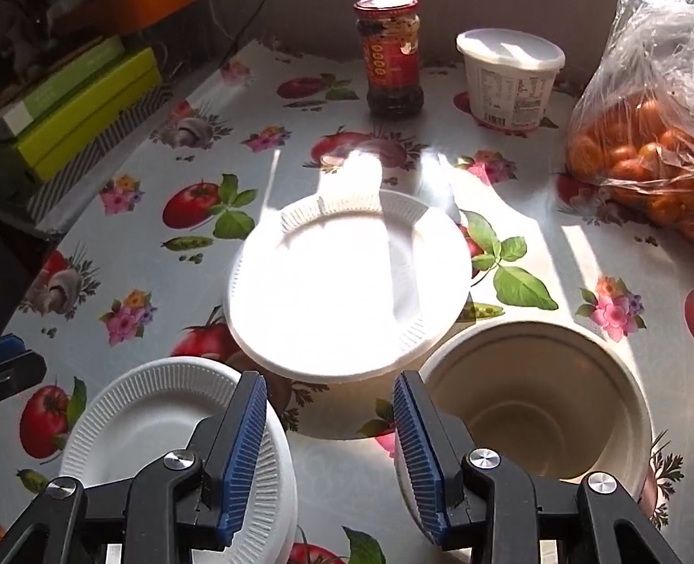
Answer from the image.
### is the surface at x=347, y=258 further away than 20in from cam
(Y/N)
N.

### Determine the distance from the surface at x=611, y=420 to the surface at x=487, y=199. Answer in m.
Approx. 0.215m.

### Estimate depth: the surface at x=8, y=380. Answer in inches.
Approx. 5.6in.

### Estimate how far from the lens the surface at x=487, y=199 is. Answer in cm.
Approx. 33.0cm.

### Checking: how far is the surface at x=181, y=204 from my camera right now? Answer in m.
Approx. 0.385m.

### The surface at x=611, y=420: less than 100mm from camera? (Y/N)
N.

